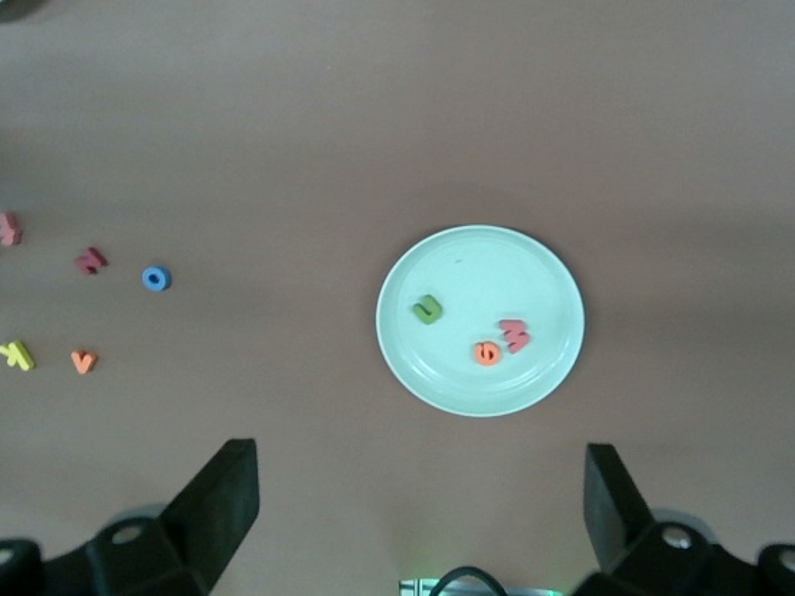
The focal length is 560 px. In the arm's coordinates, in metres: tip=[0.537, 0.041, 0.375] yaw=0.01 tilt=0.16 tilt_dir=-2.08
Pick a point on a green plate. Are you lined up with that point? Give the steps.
Green plate: pixel (474, 267)
Where the gripper would land: (479, 214)
Offset right in the picture: about -0.005 m
Offset up in the picture: about -0.050 m
Picture right, in the arm's axes = (cos(yaw), sin(yaw)) = (cos(0.01), sin(0.01)) = (1.000, 0.010)
Picture up, in the arm's axes = (-sin(yaw), cos(yaw)) = (-0.010, 1.000)
Move = offset right * picture right + offset up * picture up = -0.005 * (1.000, 0.010) + (-0.050) * (-0.010, 1.000) = (-0.005, -0.050) m
Goal = tip + move = (0.537, 0.041) + (-0.005, -0.050) = (0.532, -0.009) m
Length of the move = sqrt((-0.005)^2 + (-0.050)^2) = 0.050 m
Lined up (within 0.02 m)? 0.050 >= 0.02, so no
